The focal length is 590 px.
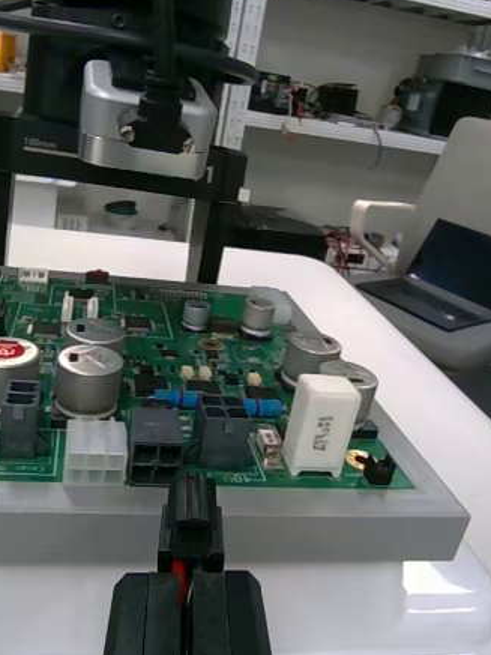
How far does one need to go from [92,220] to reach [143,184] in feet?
8.99

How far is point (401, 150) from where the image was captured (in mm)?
3084

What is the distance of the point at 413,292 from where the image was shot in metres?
1.74

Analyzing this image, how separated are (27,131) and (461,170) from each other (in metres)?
1.79

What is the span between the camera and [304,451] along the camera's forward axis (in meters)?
0.15

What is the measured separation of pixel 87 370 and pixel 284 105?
2530 mm

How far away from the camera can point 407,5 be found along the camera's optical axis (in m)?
2.69

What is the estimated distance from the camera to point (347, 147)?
3.02 meters

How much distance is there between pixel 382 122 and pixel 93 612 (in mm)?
3112

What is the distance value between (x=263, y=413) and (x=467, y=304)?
167.0cm

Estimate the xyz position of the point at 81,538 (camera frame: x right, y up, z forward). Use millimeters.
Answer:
(-37, -48, 132)

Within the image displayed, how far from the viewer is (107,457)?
0.14 meters

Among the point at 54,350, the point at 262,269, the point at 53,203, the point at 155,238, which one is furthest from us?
the point at 155,238

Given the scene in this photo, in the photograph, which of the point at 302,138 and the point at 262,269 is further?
the point at 302,138

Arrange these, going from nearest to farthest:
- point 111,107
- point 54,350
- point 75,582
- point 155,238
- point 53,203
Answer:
point 75,582
point 111,107
point 54,350
point 53,203
point 155,238

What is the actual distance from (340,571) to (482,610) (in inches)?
1.97

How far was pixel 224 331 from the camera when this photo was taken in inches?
9.47

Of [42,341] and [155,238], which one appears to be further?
[155,238]

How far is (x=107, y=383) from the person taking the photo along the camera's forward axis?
159mm

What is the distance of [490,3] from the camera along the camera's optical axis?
8.568ft

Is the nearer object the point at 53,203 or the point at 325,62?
the point at 53,203

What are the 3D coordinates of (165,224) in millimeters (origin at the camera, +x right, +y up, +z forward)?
(-410, 529, 3003)

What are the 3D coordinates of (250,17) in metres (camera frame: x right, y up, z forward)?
(0.017, 1.263, 2.382)
